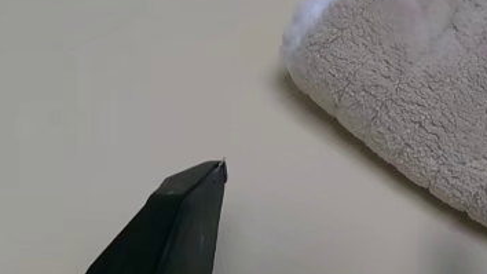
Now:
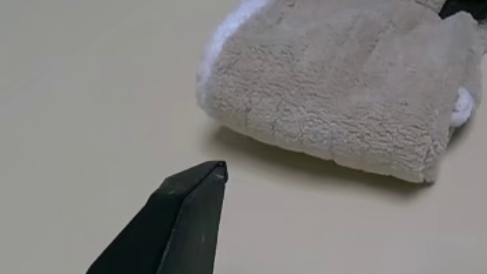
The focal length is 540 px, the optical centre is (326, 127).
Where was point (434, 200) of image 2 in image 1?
out of view
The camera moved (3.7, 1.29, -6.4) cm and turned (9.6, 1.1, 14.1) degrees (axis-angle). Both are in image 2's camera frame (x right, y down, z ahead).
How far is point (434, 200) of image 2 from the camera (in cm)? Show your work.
In image 1: out of view, so can't triangulate
Depth by eye ≈ 23.0 cm
